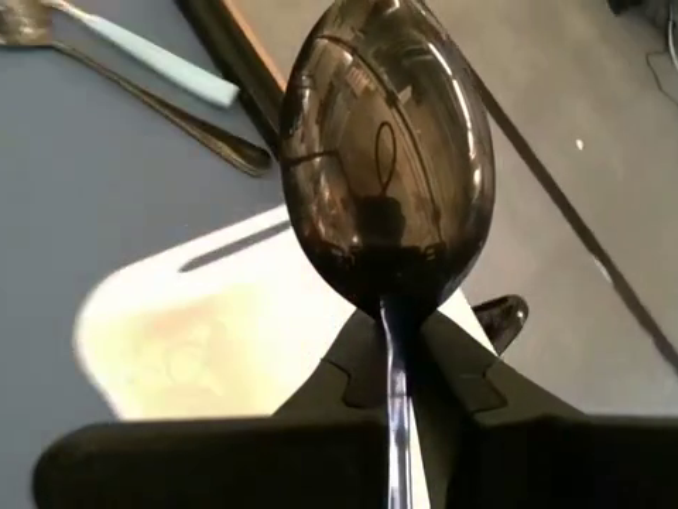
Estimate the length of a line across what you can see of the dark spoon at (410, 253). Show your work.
Physical span: about 3.4 cm
Endpoints: (307, 253), (478, 253)
Apparent span = 478 - 307 = 171 px
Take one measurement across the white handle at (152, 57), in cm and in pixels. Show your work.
Physical span: about 9.4 cm
Endpoints: (85, 23), (234, 99)
Apparent span = sqrt((234 - 85)^2 + (99 - 23)^2) = 167 px
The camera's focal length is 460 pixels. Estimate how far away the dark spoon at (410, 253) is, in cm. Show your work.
Distance = focal length * physical span / apparent span = 460 * 3.4 / 171 = 9.1 cm
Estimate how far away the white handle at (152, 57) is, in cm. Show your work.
Distance = focal length * physical span / apparent span = 460 * 9.4 / 167 = 25.9 cm
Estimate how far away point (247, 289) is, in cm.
25.0
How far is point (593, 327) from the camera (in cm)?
148.7
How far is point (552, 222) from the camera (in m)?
1.561
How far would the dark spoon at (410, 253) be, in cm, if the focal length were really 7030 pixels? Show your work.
Distance = focal length * physical span / apparent span = 7030 * 3.4 / 171 = 139.8 cm
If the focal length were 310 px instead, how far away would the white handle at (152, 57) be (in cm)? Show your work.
Distance = focal length * physical span / apparent span = 310 * 9.4 / 167 = 17.4 cm
